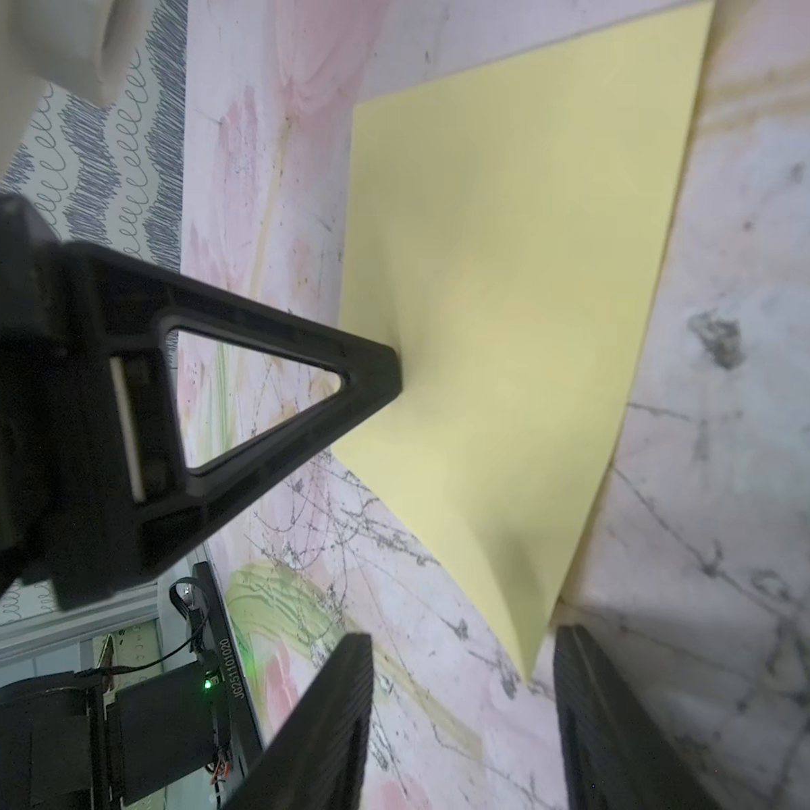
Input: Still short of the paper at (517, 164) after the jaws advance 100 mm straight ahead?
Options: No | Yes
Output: No
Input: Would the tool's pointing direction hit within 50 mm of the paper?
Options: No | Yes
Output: No
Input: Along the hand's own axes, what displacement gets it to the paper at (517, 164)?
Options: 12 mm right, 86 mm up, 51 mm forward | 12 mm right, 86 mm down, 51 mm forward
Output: 12 mm right, 86 mm up, 51 mm forward
